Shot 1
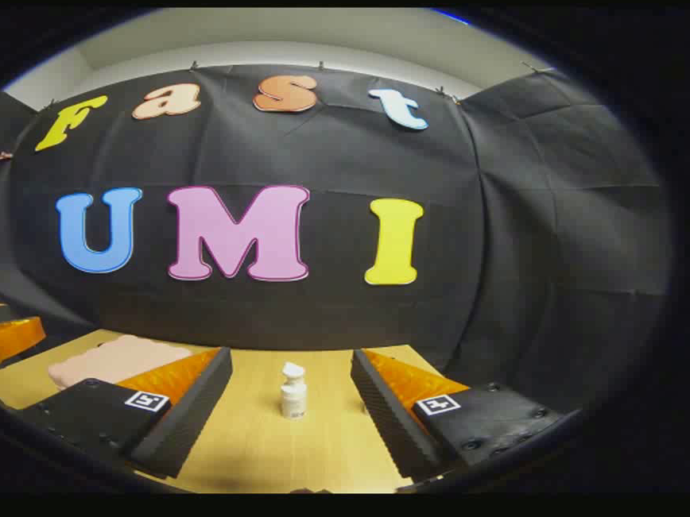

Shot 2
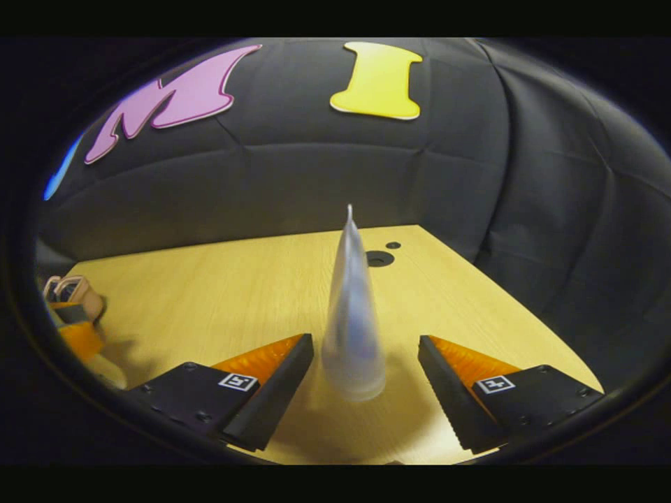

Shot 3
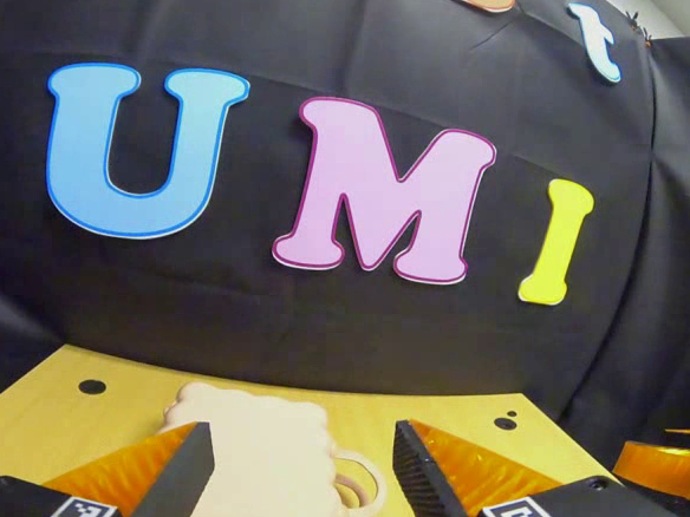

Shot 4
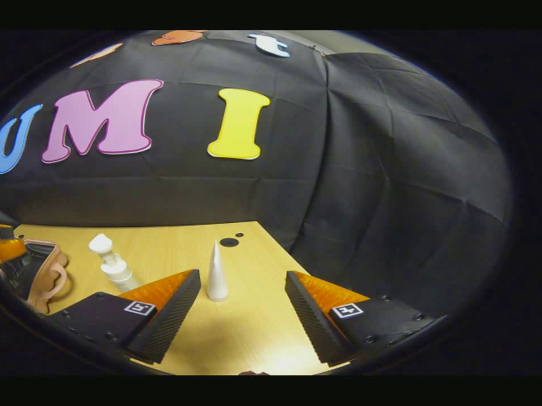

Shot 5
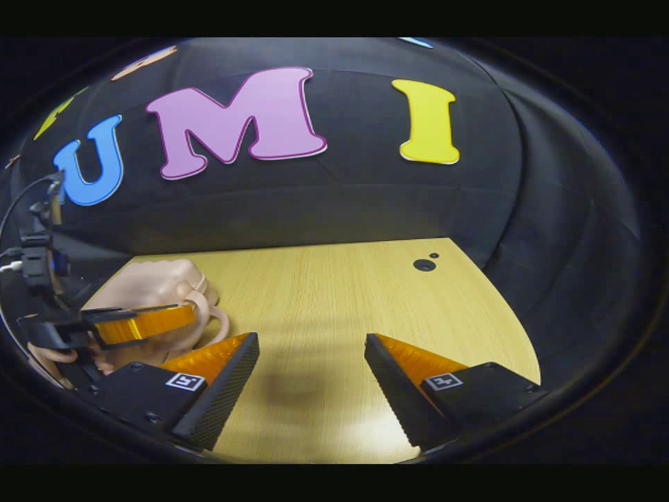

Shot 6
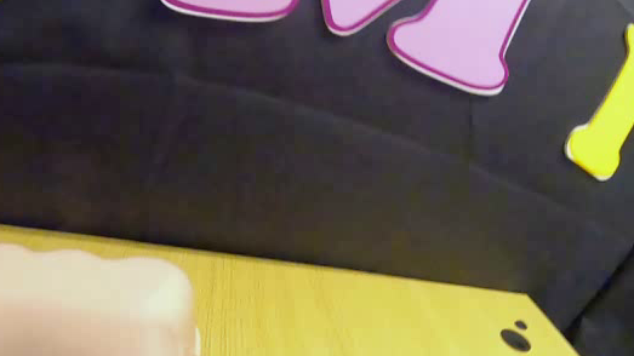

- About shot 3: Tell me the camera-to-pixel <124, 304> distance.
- About 583 mm from the camera.
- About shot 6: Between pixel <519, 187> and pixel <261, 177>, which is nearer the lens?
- Going with pixel <261, 177>.
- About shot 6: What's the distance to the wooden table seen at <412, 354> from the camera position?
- Looks like 391 mm.
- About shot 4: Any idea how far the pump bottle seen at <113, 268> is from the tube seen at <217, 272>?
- Somewhere around 162 mm.
